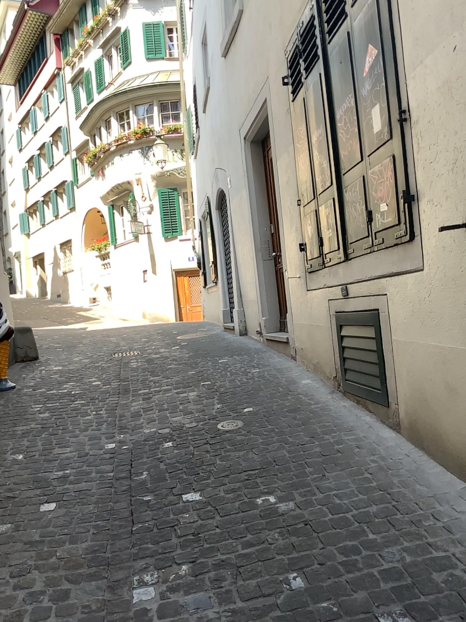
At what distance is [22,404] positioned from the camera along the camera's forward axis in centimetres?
494

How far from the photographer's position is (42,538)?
2.60 m

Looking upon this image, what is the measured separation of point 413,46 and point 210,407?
296cm

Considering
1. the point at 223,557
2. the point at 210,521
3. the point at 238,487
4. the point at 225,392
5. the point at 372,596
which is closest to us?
the point at 372,596

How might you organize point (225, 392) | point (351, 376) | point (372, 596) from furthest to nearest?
point (225, 392), point (351, 376), point (372, 596)

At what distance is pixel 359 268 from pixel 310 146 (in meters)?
1.23

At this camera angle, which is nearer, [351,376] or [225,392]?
[351,376]

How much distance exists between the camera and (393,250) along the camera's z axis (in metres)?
3.20

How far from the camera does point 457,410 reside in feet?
8.83

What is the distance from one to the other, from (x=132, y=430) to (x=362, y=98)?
277 centimetres

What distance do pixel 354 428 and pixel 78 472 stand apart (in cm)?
176

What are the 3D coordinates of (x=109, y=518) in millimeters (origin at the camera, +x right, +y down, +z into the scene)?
(-616, 1036, 2772)

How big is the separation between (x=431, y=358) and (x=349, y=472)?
75cm

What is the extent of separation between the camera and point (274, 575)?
2159 mm

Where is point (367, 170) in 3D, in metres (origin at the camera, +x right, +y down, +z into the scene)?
(0.84, -0.88, 3.42)

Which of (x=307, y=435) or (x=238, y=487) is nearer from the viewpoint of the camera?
(x=238, y=487)

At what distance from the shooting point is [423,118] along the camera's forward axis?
264 cm

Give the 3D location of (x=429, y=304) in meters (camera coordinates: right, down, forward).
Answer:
(1.01, -0.03, 2.82)

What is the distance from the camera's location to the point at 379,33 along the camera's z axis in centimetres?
304

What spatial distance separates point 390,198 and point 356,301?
957 millimetres

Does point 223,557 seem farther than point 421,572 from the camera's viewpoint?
Yes

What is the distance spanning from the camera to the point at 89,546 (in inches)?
99.1

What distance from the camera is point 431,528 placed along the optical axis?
2.34 m
